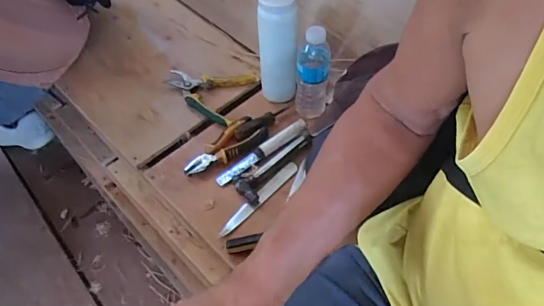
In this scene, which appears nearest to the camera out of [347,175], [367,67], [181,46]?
[347,175]

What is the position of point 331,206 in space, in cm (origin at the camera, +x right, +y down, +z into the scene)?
(5.3, 4.7, 36.3)

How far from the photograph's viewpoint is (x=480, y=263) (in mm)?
300

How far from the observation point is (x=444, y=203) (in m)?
0.348

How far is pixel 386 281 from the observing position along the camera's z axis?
427 mm

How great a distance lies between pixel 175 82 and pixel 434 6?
1.999 ft

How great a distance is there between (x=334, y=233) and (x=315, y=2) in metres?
0.460

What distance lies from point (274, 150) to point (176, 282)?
321 mm

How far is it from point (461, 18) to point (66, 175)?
1.068 metres

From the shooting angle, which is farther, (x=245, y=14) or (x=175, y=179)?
(x=245, y=14)

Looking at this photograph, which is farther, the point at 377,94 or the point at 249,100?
the point at 249,100

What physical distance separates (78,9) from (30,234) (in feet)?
1.703

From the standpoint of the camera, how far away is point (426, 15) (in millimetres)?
286

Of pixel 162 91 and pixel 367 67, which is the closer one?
pixel 367 67

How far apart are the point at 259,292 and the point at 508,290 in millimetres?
177

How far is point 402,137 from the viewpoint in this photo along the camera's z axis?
0.387m

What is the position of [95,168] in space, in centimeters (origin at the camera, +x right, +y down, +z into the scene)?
(-36.4, 3.2, 84.3)

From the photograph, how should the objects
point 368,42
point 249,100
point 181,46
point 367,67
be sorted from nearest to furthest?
point 367,67 → point 368,42 → point 249,100 → point 181,46

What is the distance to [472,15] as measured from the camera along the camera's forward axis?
8.87 inches

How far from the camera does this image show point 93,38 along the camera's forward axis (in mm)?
897

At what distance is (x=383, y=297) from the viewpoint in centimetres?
43.7

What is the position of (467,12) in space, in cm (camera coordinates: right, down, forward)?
(11.0, -7.9, 23.1)

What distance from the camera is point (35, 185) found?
105.3 cm
